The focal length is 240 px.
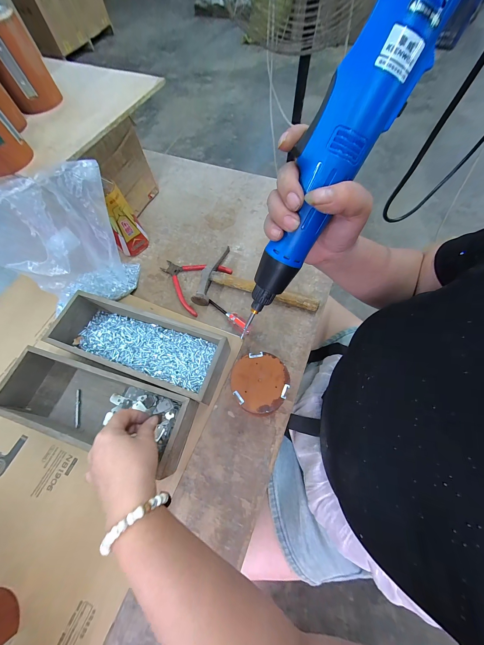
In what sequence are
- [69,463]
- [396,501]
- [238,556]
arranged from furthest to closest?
[69,463] > [238,556] > [396,501]

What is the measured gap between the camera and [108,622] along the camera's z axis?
28.3cm

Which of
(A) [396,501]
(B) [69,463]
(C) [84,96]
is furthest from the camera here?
(C) [84,96]

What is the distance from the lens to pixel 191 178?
2.085 feet

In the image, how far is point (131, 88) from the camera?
43.3 centimetres

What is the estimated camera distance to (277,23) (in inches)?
26.75

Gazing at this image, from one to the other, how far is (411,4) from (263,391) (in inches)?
12.73

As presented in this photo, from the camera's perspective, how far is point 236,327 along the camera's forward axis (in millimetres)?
432

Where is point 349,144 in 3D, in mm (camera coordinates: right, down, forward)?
(74, -123, 164)

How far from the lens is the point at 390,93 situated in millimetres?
154

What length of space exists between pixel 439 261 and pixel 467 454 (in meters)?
0.206

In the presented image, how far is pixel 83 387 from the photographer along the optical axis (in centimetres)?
39.6

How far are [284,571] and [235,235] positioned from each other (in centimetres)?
63.9

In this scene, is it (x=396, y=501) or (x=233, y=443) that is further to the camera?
(x=233, y=443)

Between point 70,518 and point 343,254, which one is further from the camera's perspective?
point 70,518

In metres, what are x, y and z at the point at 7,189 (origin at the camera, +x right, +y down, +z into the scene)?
(-0.317, -0.180, 0.320)

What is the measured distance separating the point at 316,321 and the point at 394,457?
11.41 inches

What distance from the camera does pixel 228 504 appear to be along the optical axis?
1.096 ft

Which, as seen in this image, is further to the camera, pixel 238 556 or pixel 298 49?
pixel 298 49

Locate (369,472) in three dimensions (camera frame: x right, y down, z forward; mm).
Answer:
(102, 120, 189)

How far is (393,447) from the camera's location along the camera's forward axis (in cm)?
18.0

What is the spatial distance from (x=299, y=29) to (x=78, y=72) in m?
0.635

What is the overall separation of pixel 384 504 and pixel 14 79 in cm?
72.5
